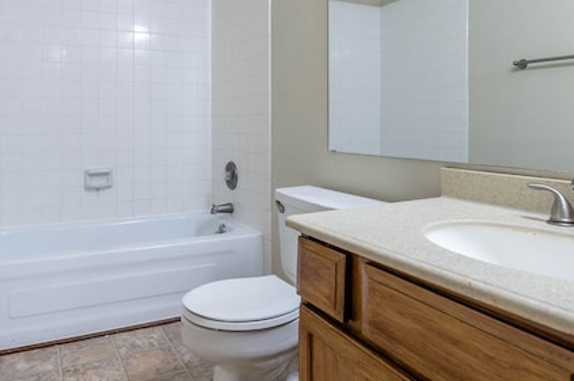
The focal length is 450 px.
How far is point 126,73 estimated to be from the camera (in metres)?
2.83

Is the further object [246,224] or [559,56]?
[246,224]

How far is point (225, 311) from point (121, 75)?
77.9 inches

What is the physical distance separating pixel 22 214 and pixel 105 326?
38.0 inches

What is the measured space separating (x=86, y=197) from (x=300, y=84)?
162 centimetres

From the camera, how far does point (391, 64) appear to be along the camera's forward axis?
163 cm

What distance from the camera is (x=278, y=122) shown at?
7.53 feet

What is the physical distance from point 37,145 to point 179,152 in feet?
2.93

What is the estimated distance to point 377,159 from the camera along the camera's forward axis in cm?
170

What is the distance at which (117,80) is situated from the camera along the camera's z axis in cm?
280

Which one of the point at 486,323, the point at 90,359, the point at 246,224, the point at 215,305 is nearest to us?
the point at 486,323

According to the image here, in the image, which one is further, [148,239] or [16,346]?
[148,239]

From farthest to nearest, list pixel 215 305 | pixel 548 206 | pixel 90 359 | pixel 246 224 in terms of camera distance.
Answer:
pixel 246 224, pixel 90 359, pixel 215 305, pixel 548 206

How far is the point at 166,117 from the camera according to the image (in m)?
2.98

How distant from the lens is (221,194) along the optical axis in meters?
3.00

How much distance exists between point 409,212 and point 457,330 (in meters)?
0.47

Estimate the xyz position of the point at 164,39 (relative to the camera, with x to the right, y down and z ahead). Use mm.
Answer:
(-829, -1021, 2918)

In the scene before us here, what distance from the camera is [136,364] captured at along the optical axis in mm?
1922

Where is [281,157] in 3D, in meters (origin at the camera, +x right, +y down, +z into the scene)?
(-0.03, -0.17, 2.28)

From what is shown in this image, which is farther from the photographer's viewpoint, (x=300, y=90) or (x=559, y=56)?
(x=300, y=90)

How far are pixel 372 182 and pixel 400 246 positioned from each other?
36.8 inches

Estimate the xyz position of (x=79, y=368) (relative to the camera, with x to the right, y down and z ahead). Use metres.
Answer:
(-0.88, 0.75, 1.88)

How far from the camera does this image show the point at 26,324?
79.9 inches
